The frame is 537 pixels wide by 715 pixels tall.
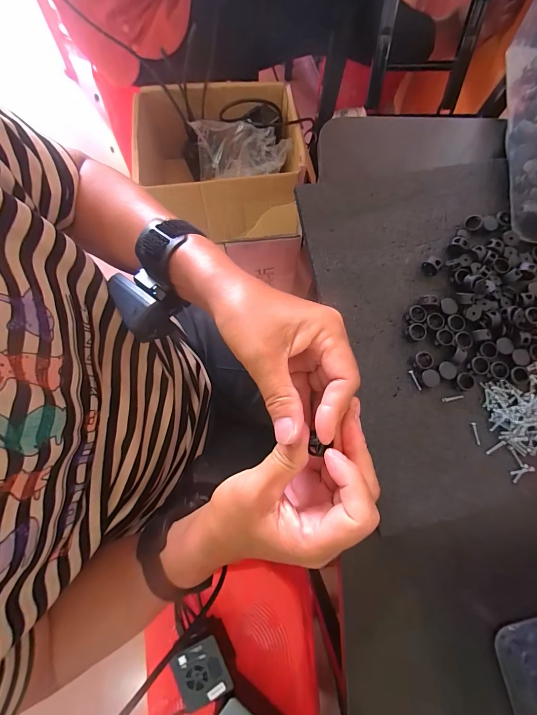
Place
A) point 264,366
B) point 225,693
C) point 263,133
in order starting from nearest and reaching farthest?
point 264,366 → point 225,693 → point 263,133

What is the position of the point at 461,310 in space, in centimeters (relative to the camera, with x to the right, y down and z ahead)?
(18.5, -4.6, 29.7)

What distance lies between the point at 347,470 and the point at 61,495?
8.06 inches

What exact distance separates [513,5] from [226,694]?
54.69 inches

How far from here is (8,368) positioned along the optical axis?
0.627ft

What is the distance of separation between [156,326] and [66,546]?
183 mm

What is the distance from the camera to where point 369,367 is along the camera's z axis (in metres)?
0.29

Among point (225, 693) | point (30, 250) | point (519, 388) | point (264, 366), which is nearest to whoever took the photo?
point (264, 366)

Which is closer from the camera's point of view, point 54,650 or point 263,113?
point 54,650

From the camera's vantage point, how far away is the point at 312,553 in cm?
18.3

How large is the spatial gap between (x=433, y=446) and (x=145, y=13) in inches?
32.36

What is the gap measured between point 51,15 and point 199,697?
73.02 inches

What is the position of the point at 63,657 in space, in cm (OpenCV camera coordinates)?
(-15.7, 22.9, 25.4)

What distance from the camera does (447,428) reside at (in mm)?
289

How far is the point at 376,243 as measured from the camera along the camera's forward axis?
318 mm

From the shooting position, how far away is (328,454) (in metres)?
0.19

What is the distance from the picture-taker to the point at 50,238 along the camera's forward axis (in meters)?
0.22

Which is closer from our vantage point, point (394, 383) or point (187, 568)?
point (187, 568)

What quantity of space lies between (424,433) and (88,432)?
0.936 ft

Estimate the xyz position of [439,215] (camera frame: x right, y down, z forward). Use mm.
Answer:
(182, -152, 324)

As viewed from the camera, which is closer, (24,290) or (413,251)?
(24,290)

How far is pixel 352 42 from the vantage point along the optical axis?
618 mm

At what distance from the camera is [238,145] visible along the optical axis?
54.4cm
